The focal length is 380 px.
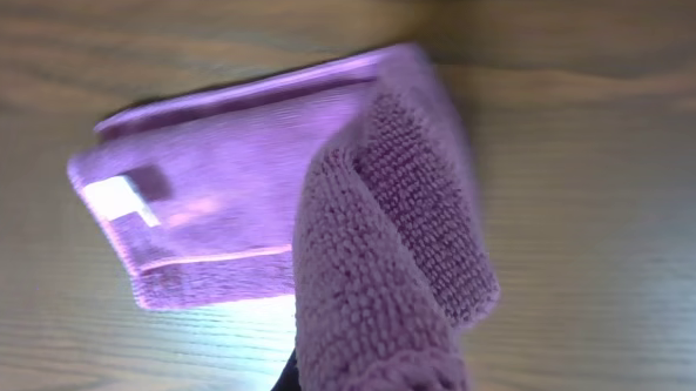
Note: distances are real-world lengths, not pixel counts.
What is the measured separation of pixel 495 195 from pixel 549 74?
0.06 m

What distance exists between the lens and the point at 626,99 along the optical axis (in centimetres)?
18.0

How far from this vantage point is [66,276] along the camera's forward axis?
0.731 feet

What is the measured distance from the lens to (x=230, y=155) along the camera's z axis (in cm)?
18.8

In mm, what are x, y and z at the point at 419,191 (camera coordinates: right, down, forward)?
(26, -1, 140)

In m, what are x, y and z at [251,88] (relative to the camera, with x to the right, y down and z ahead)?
(-0.046, -0.051, 0.181)

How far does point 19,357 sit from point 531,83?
1.160ft

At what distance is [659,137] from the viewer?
18.6 centimetres

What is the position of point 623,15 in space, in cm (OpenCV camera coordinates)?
(11.9, -7.8, 16.8)

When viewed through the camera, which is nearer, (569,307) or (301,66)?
(301,66)

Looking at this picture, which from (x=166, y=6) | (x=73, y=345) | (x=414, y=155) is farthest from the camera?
(x=73, y=345)

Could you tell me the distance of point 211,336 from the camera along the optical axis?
0.24m

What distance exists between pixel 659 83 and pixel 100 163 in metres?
0.27

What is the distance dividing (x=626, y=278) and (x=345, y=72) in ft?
0.62

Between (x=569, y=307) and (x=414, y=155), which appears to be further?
(x=569, y=307)

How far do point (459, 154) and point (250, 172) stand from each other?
0.10 m

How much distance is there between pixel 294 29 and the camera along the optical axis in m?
0.17

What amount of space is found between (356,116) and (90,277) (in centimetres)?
18.7

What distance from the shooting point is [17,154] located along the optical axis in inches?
7.73

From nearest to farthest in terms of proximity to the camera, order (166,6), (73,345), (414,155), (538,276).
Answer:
(414,155)
(166,6)
(538,276)
(73,345)

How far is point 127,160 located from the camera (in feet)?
0.62

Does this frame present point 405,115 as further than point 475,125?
No

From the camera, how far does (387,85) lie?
171 mm
